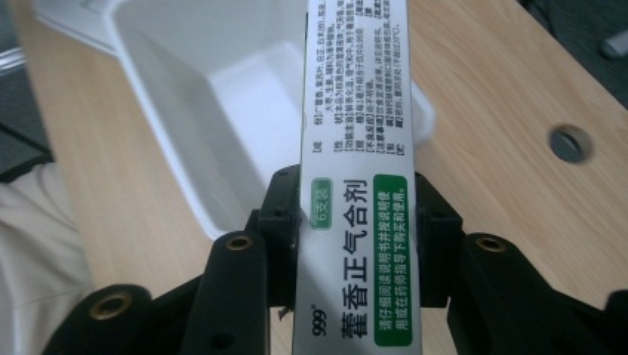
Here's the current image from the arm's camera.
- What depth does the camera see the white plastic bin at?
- 38.9 centimeters
